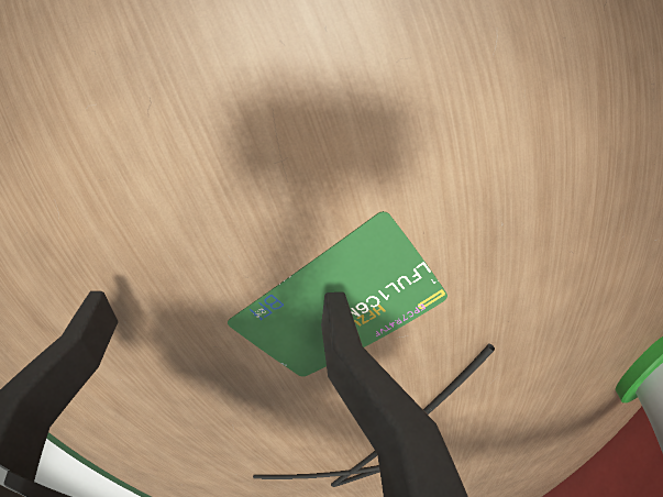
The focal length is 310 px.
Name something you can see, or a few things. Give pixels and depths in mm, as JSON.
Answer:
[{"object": "card", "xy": [371, 287], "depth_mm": 126}]

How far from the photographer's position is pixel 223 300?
0.417 ft

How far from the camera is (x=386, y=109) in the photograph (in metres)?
0.091

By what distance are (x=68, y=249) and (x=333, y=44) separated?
14.1 cm

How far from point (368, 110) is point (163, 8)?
0.074m

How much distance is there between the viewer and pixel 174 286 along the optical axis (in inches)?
4.81

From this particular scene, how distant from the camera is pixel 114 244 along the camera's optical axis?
0.110 meters

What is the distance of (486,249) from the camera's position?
0.393 ft

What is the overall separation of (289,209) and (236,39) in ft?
0.196

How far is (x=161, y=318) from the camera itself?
0.434ft

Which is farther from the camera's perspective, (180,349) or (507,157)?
(180,349)

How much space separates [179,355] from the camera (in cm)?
14.7

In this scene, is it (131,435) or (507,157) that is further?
(131,435)

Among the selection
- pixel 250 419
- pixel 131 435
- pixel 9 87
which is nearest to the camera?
pixel 9 87

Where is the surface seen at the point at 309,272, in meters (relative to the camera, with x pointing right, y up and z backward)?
(-0.008, -0.009, -0.120)

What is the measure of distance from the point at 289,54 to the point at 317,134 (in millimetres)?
27

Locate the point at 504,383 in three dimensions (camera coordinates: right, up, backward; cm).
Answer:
(12.0, -8.8, -17.7)

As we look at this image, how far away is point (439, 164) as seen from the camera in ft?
0.331
